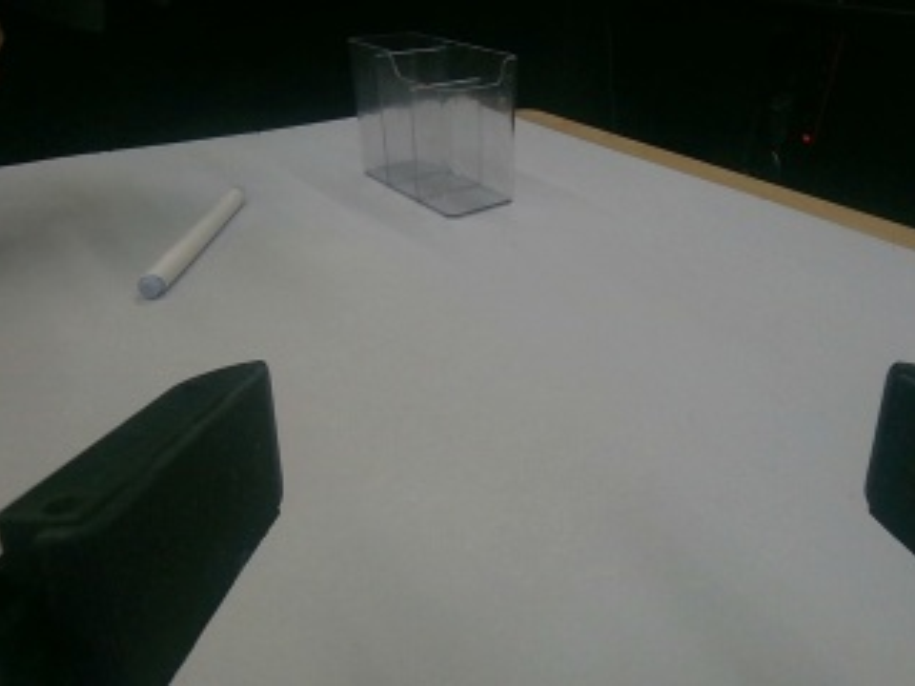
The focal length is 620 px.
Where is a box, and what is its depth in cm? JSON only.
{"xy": [436, 121], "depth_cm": 41.3}
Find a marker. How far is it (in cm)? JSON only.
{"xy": [193, 244], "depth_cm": 37.1}
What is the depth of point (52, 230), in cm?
40.1
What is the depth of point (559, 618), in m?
0.184
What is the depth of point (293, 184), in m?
0.490
